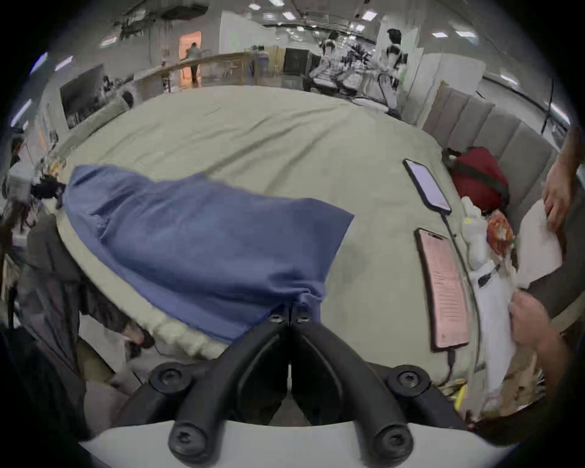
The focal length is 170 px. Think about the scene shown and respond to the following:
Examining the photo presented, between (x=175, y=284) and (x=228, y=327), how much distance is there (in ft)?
0.218

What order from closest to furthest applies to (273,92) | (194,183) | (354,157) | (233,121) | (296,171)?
1. (194,183)
2. (296,171)
3. (354,157)
4. (233,121)
5. (273,92)

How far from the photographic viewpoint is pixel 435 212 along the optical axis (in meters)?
0.242

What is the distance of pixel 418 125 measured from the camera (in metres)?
2.047

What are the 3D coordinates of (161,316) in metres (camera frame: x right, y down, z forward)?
(-0.118, 0.073, 0.114)

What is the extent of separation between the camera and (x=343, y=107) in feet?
1.957

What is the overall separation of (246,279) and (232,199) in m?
0.104

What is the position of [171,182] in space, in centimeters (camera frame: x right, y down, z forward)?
(-17.1, -7.3, 19.9)

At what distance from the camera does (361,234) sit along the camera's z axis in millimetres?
190

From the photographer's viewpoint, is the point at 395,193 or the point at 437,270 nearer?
the point at 437,270

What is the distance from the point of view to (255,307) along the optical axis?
0.391 feet

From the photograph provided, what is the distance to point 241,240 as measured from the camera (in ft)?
0.483

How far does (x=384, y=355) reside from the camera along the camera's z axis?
11.4 cm

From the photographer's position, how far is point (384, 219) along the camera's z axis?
21.0 cm

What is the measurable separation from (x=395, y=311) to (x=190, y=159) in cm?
35.1

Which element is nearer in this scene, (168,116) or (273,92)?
(168,116)

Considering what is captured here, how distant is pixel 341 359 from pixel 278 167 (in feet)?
0.800

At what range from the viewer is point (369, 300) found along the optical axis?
0.145 metres

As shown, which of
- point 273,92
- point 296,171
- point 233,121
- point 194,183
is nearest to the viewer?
point 194,183

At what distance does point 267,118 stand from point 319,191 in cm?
29.9

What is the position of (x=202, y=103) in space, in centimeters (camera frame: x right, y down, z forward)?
(-34.4, -49.9, 47.7)

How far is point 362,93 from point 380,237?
4.693 m

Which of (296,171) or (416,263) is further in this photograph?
(296,171)
